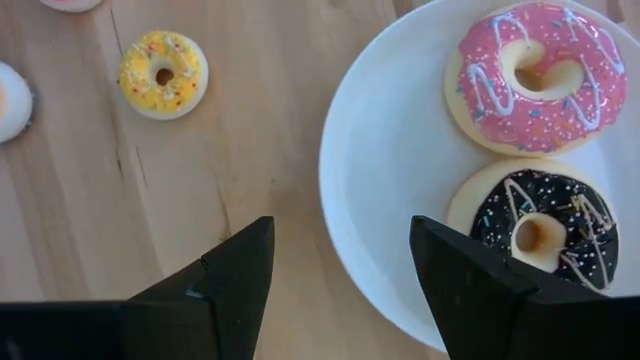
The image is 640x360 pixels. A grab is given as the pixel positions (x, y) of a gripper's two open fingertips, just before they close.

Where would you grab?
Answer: [[132, 128], [206, 30]]

